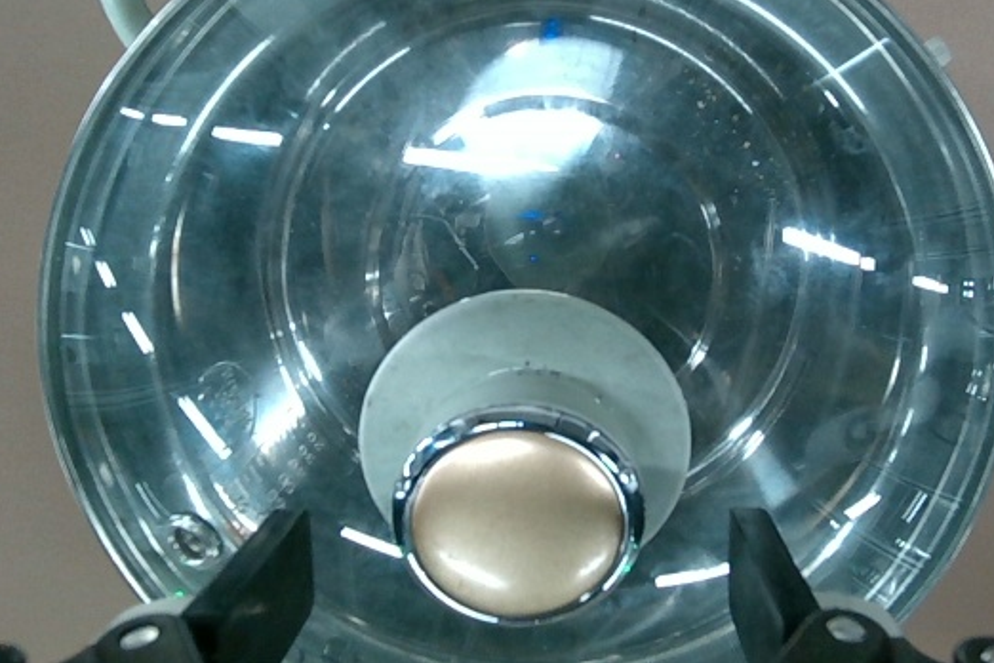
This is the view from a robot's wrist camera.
| finger-to-lid seen at (301, 136) gap | 4.6 in |
